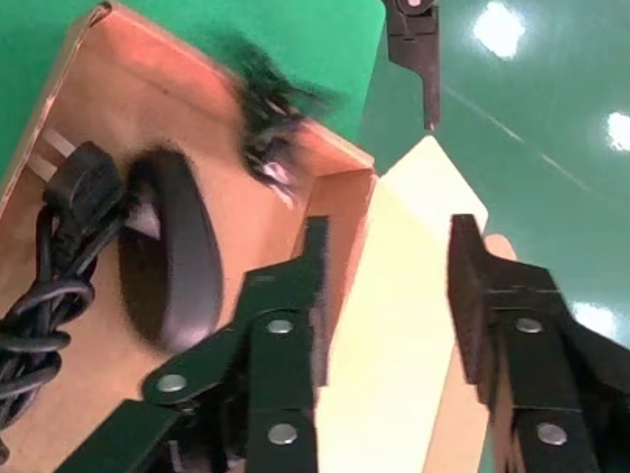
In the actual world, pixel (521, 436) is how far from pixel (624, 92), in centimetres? About 213.3 cm.
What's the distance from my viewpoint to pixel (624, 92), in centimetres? About 197.2 cm.
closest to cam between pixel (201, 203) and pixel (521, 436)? Pixel (521, 436).
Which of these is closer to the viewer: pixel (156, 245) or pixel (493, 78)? Pixel (156, 245).
